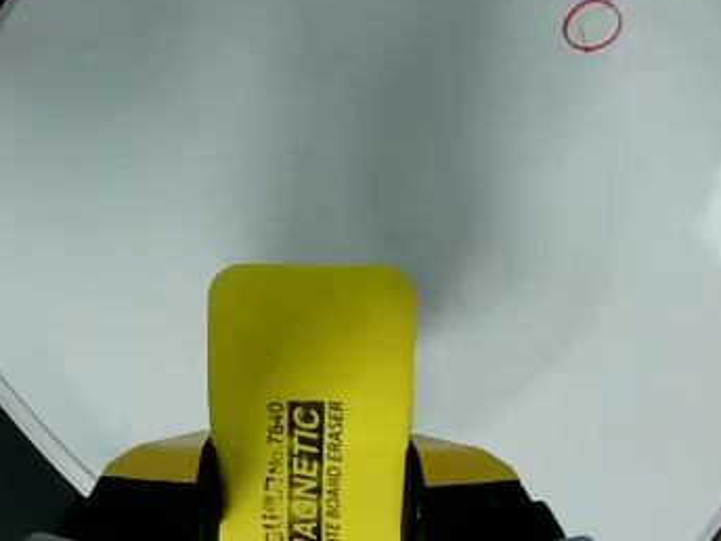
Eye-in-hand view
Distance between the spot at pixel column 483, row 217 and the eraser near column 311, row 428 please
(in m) 0.121
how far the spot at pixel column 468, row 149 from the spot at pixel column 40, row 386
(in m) 0.243
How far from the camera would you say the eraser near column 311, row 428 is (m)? 0.092
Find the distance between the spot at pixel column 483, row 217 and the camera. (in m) 0.180
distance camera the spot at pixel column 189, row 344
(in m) 0.182
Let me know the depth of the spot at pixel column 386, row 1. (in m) 0.179
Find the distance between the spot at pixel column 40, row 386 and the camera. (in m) 0.184
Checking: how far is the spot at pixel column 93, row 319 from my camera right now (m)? 0.183
